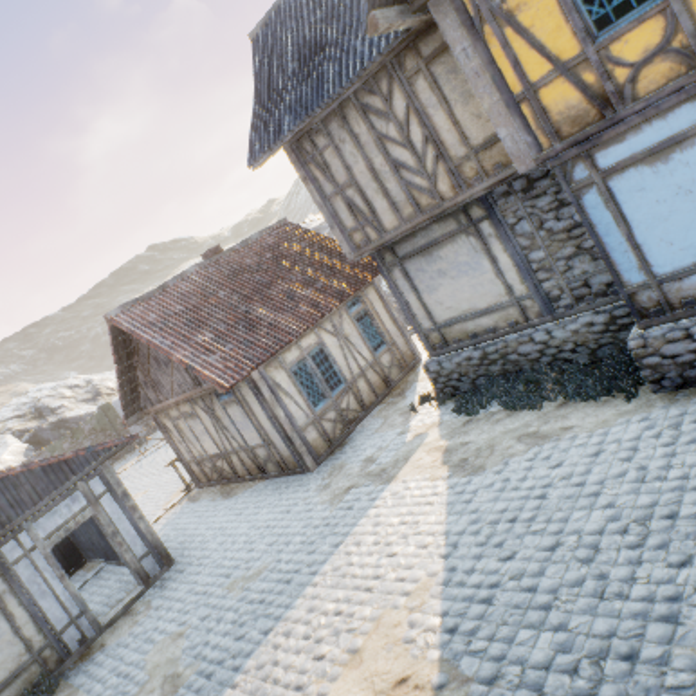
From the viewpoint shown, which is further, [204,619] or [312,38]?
[312,38]

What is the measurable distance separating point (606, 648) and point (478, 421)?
20.7 feet

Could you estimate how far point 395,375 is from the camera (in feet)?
56.8

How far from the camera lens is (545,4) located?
8285 mm

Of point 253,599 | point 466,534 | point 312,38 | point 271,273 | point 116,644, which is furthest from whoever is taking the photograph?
point 271,273

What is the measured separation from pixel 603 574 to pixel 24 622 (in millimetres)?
10645

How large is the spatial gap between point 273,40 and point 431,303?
7220 mm

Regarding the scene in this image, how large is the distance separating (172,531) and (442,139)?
1221 centimetres

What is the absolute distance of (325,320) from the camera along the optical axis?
52.3ft

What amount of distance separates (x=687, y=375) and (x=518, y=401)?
2.90 m

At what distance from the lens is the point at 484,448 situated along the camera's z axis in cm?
1103

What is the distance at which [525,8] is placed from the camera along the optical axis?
8.42 meters

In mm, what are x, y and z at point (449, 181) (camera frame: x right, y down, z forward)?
(1832, -3145, 11179)

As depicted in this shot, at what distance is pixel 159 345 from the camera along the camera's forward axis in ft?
45.5

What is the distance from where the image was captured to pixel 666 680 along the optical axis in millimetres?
5484

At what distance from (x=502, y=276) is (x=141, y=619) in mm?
10272

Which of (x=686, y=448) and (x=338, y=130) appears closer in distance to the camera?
(x=686, y=448)

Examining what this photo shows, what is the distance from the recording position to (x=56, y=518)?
39.0ft

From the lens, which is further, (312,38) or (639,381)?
(312,38)

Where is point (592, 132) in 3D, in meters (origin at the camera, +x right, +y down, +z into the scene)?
(3.38, -3.07, 8.71)

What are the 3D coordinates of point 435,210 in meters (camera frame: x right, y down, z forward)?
(1.62, -2.70, 11.57)

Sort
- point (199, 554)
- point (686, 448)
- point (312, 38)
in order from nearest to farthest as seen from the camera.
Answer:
1. point (686, 448)
2. point (312, 38)
3. point (199, 554)

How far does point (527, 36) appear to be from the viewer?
854 cm
